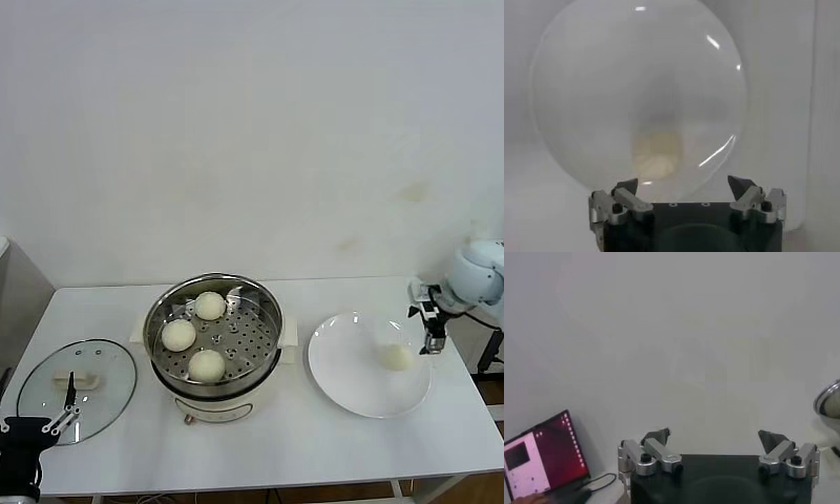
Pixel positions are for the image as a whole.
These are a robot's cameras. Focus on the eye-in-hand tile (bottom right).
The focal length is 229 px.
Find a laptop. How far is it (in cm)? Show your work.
Pixel: (539, 456)
Edges: (530, 428), (551, 489)
Size in the image = sqrt((551 - 530)**2 + (489 - 428)**2) = 65 px
Real size ~ 22.8 cm
Depth = focal length * real size / size in the image = 229 * 22.8 / 65 = 80.3 cm
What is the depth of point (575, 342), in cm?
79.7
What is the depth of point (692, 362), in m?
0.729
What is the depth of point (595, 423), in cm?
80.2
